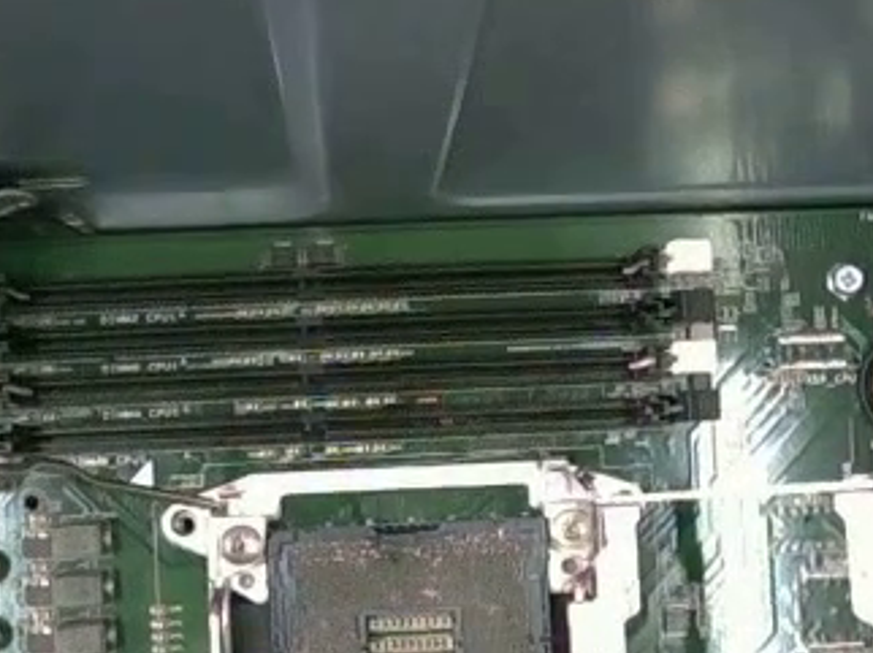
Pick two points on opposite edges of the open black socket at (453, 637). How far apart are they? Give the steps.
Actual size ≈ 5.9 cm
Endpoints: (272, 647), (551, 632)
Size in pixels = √((551 − 272)² + (647 − 632)²) = 279 px
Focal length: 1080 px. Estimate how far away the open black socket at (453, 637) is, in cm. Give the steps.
Distance from the camera = focal length × actual size ÷ size in pixels = 1080 × 5.9 ÷ 279 = 22.8 cm
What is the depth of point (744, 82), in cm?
16.8
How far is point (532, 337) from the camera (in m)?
0.232
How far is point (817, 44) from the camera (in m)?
0.154
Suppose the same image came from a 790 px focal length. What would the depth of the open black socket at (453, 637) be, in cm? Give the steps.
Distance from the camera = focal length × actual size ÷ size in pixels = 790 × 5.9 ÷ 279 = 16.7 cm
